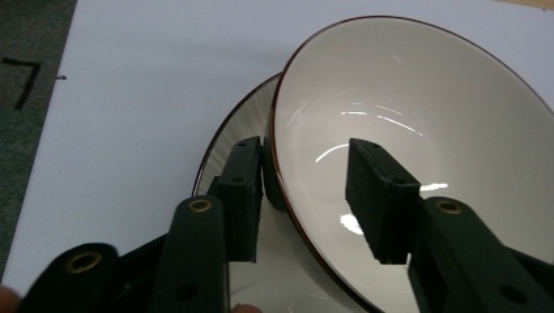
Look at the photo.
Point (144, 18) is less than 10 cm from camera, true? no
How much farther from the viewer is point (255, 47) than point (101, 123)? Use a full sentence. Subtracting the depth of point (101, 123) from that of point (255, 47) gives 4.0 cm.
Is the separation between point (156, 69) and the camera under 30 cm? yes
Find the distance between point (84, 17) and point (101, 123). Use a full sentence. Point (84, 17) and point (101, 123) are 7.3 cm apart.
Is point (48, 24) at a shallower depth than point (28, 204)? no
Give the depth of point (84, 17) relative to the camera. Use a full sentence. Looking through the camera, point (84, 17) is about 16.6 cm away.
